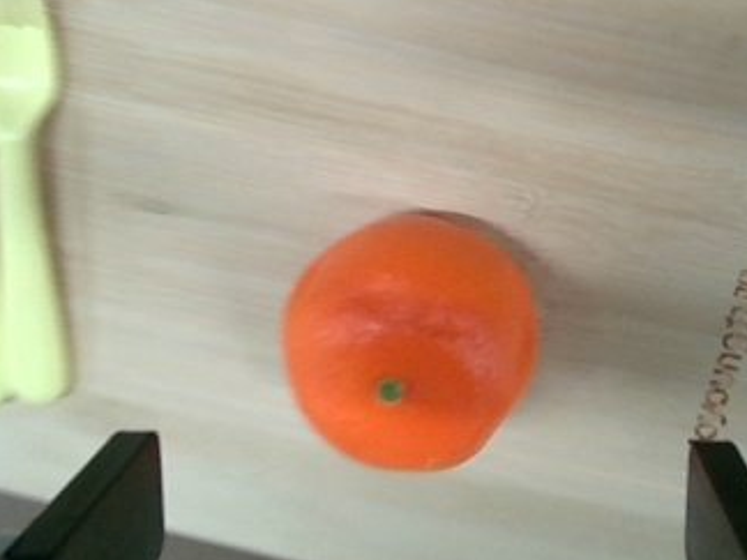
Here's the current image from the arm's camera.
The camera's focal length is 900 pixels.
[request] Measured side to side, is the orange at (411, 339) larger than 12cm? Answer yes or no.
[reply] No.
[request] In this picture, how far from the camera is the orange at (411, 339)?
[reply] 24.4cm.
